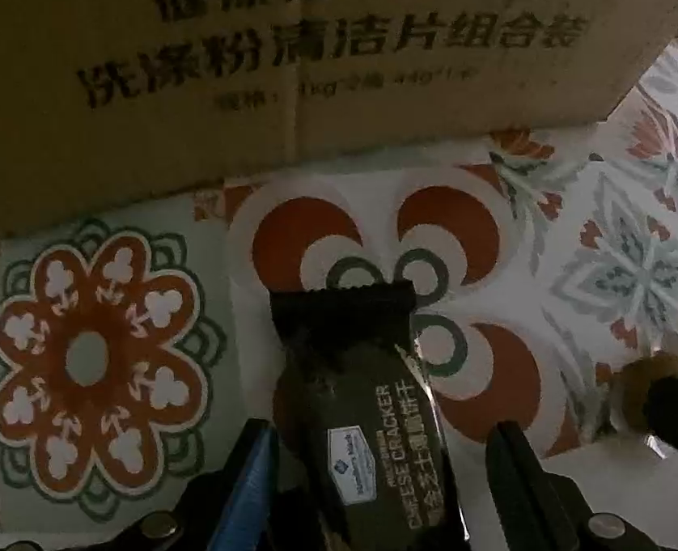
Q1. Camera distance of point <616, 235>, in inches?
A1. It's 6.1 in away.

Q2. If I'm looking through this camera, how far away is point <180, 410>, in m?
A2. 0.124 m.

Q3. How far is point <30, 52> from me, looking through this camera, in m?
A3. It's roughly 0.081 m from the lens.

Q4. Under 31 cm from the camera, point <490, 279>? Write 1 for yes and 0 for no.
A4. 1

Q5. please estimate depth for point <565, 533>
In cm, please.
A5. Close to 6.9 cm.

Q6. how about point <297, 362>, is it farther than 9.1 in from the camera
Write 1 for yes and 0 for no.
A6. 0

